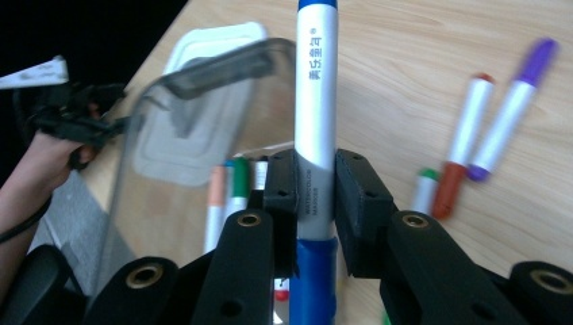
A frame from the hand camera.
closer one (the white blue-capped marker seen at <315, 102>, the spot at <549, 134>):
The white blue-capped marker seen at <315, 102>
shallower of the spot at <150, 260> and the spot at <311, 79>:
The spot at <150, 260>
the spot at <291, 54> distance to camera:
20.9 cm
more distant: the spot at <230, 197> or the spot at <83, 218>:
The spot at <83, 218>
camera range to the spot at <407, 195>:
26.1 cm
